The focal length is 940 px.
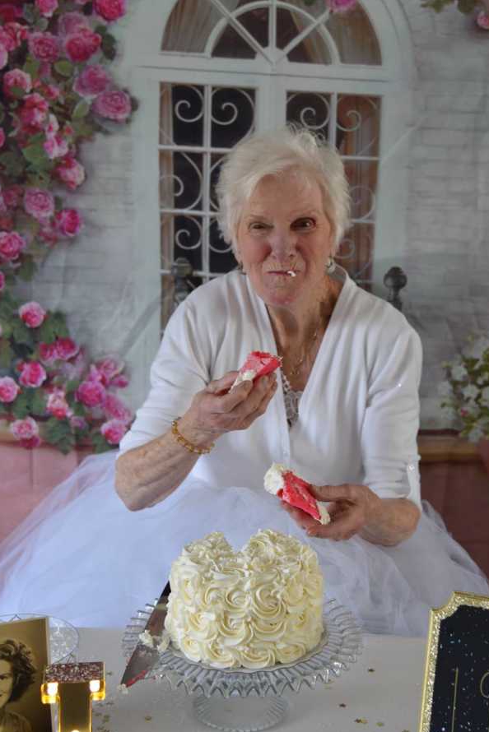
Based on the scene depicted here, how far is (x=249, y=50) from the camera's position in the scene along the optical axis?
263cm

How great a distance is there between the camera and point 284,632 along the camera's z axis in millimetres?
1312

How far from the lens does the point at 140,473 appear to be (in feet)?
7.51

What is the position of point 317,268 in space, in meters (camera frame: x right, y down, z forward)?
(0.18, -0.24, 2.33)

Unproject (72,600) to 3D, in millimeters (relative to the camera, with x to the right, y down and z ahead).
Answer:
(-406, 554, 2253)

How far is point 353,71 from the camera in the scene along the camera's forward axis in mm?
2618

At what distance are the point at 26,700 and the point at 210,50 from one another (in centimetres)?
190

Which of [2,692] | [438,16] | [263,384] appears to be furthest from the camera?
[438,16]

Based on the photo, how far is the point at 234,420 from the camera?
2076 millimetres

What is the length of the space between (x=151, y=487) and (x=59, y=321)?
0.72 meters

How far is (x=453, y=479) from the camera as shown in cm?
284

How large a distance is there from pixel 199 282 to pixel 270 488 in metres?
1.20

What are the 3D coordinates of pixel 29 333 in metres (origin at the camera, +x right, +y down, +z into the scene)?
(-0.64, -0.10, 2.80)

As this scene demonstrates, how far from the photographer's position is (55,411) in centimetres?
284

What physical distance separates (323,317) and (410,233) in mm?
422

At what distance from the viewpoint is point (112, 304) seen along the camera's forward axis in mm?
2778

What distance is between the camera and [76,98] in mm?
2650

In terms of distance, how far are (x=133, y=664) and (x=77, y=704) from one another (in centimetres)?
25

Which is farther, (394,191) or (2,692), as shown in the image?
(394,191)

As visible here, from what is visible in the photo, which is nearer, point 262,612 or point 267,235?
point 262,612

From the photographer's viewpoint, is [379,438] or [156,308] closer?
[379,438]

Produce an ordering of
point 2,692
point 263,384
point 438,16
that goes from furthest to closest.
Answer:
point 438,16
point 263,384
point 2,692

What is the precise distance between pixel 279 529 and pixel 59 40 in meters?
1.49
